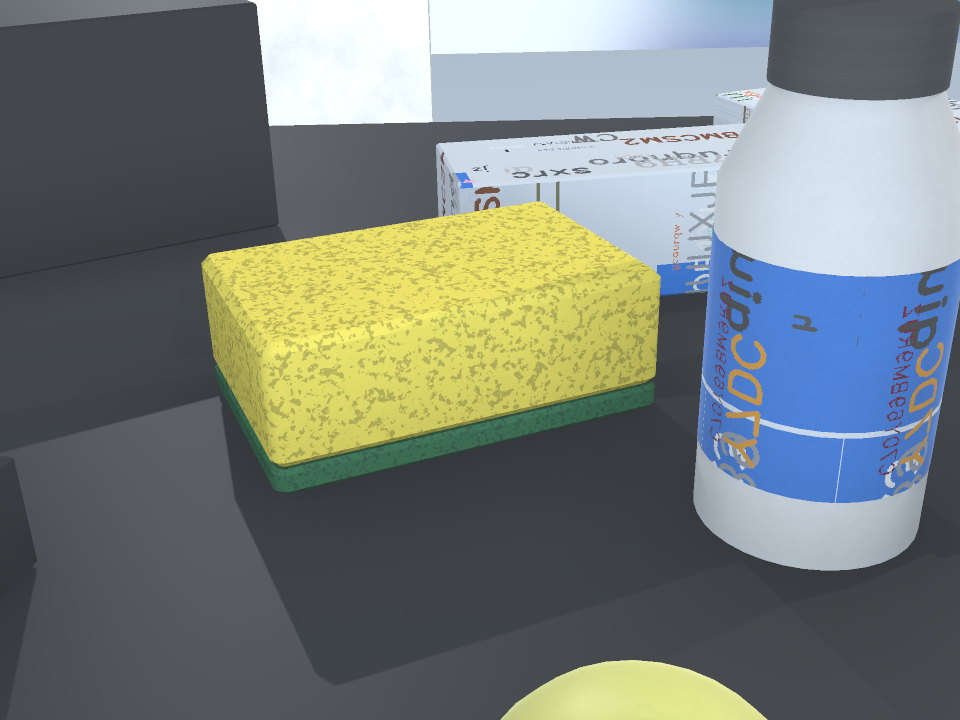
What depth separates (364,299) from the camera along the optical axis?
0.801 feet

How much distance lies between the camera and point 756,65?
433.6 centimetres

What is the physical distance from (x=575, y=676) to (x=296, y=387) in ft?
0.38

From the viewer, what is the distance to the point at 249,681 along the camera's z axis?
7.37 inches

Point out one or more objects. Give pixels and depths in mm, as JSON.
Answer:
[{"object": "bottle", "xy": [833, 287], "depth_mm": 187}]

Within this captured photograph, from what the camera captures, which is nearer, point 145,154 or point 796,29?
point 796,29

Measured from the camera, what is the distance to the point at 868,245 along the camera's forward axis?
183mm

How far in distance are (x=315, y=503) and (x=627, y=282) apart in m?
0.08

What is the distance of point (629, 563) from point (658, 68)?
4316 mm

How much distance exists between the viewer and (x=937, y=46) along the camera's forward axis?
17.9 cm

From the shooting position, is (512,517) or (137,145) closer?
(512,517)

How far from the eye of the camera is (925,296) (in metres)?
0.19

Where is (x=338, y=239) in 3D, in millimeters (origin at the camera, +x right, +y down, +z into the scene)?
(-35, -30, 279)

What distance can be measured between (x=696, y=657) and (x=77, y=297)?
8.98 inches

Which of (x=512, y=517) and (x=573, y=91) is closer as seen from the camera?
(x=512, y=517)

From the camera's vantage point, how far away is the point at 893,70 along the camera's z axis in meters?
0.18

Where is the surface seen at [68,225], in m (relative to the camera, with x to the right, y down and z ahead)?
(-0.131, -0.043, 0.359)

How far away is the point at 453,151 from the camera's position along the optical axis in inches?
13.28
